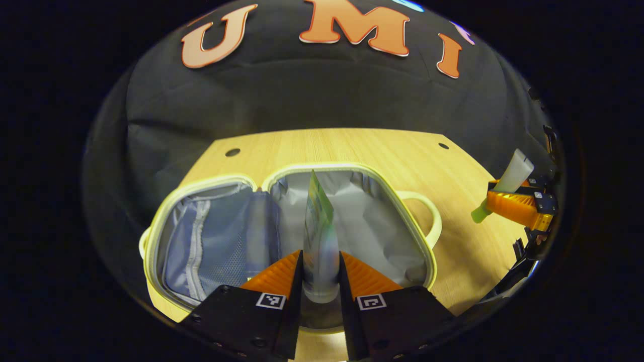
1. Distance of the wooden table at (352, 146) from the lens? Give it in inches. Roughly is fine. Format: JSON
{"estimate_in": 22}
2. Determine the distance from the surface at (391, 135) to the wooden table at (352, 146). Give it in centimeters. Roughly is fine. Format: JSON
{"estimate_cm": 24}
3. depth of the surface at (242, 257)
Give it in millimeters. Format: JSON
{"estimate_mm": 204}
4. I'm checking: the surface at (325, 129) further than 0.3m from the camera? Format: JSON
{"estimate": true}
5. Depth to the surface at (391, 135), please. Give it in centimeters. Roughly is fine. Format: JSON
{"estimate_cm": 64}
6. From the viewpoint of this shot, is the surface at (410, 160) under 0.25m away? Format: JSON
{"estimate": false}
